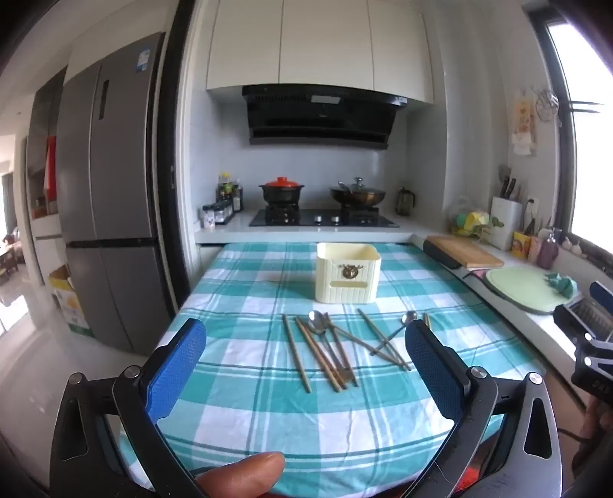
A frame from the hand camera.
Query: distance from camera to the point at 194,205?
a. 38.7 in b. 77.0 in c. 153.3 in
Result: a. 38.7 in
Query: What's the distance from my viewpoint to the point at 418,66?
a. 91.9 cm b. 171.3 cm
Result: a. 91.9 cm
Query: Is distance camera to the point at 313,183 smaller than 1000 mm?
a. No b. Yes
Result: a. No
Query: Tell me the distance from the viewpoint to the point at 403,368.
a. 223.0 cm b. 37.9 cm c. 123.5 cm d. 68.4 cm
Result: b. 37.9 cm
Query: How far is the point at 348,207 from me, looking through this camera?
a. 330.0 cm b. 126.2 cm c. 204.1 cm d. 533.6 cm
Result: b. 126.2 cm
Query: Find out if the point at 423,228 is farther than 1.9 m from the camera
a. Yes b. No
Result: b. No
